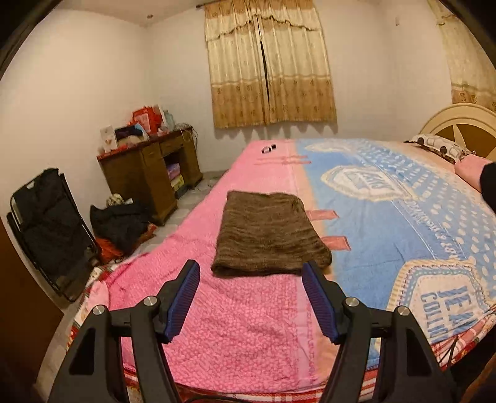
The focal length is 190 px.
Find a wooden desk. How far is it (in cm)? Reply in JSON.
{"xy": [148, 173], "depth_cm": 145.5}
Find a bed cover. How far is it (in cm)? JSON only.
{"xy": [235, 334], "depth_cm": 21.9}
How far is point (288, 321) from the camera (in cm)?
23.2
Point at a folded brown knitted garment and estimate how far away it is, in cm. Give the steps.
Position in the image: (268, 235)
Endpoints: (218, 234), (318, 234)
Span in the image = 318 - 218 = 100 px
True span ~ 18.4 cm
Depth = focal length * true span / span in the image = 190 * 18.4 / 100 = 35.0 cm
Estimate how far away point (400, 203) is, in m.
0.444
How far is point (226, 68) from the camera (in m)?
1.794
